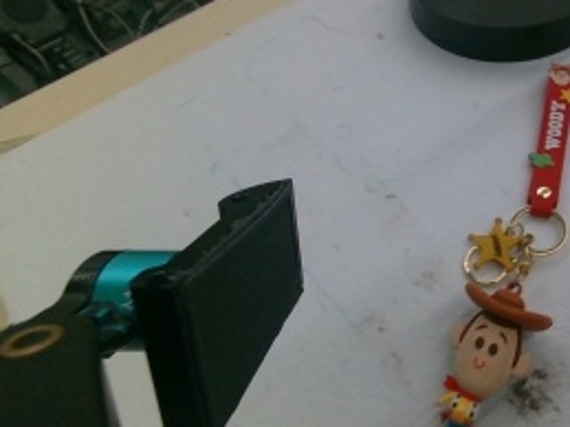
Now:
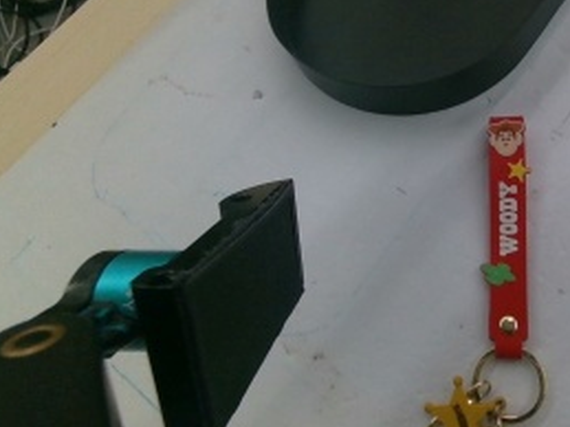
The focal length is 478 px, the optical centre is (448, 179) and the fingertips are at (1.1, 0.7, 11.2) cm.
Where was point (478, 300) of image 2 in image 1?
[522, 178]
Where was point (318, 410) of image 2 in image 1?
[383, 230]
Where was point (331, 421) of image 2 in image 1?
[392, 238]
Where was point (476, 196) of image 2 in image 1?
[532, 114]
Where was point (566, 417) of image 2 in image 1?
out of view
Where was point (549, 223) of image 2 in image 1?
out of view
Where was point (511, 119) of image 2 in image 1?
[568, 65]
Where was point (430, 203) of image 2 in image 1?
[496, 115]
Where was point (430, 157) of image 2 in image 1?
[500, 89]
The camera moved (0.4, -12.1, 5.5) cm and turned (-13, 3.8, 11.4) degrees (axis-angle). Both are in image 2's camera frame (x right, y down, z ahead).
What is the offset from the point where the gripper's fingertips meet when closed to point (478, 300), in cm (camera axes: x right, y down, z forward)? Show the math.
Same point in image 1: (522, 178)
Lens distortion: small
With the camera's turn undone = (522, 178) rotated by (13, -3.8, -11.4) degrees = (479, 57)
Parallax in y = 57 - 300 = -243 px
Pixels from centre = 57 - 179 = -122 px
Depth = (focal length * move down - pixels from centre * move ahead) / parallax = (478 * (-12.1) - (-122) * 5.5) / (-243) = (-5783.8 - (-671)) / (-243) = -5112.8 / (-243) = 21.0 cm
Right of the camera = (x - centre x) * depth / focal length = (478 - 448) * 21.0 / 478 = 1.3 cm
Down from the camera = (y - centre y) * depth / focal length = (300 - 179) * 21.0 / 478 = 5.3 cm
From the fingertips = (right, down, depth) - fingertips = (1.3, 5.3, 21.0) - (1.1, 0.7, 11.2) = (0.2, 4.6, 9.8) cm
Between the fingers? no
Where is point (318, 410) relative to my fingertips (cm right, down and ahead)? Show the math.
Same point in image 1: (383, 230)
Lens distortion: small
With the camera's turn undone = (383, 230) rotated by (13, -3.8, -11.4) degrees = (351, 137)
Parallax in y = 137 - 410 = -273 px
Pixels from centre = 137 - 179 = -42 px
Depth = (focal length * move down - pixels from centre * move ahead) / parallax = (478 * (-12.1) - (-42) * 5.5) / (-273) = (-5783.8 - (-231)) / (-273) = -5552.8 / (-273) = 20.3 cm
Right of the camera = (x - centre x) * depth / focal length = (318 - 448) * 20.3 / 478 = -5.5 cm
Down from the camera = (y - centre y) * depth / focal length = (410 - 179) * 20.3 / 478 = 9.8 cm
From the fingertips = (right, down, depth) - fingertips = (-5.5, 9.8, 20.3) - (1.1, 0.7, 11.2) = (-6.6, 9.1, 9.1) cm
Between the fingers? no
